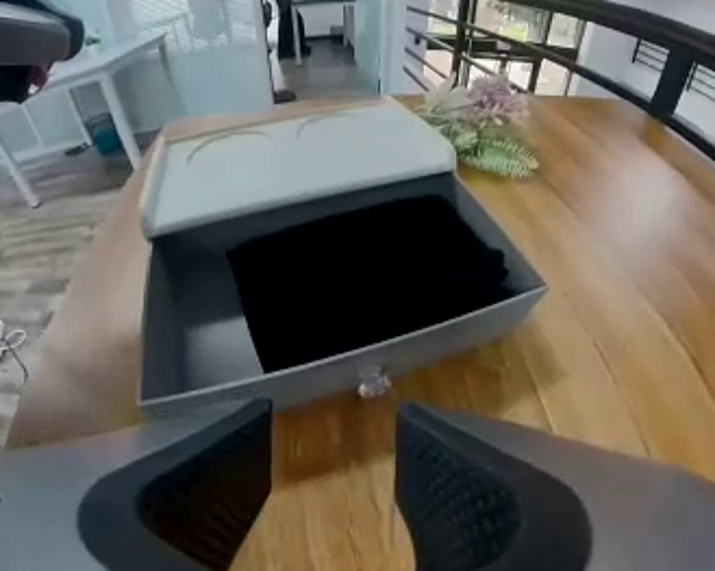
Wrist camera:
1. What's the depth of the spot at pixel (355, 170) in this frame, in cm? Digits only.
23.9
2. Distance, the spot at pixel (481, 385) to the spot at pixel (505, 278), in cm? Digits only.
7.3
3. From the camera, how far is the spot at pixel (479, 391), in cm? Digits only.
20.4
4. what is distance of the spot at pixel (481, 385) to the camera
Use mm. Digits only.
207
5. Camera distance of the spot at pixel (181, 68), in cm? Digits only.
189.2
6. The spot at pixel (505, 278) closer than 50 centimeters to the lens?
Yes.
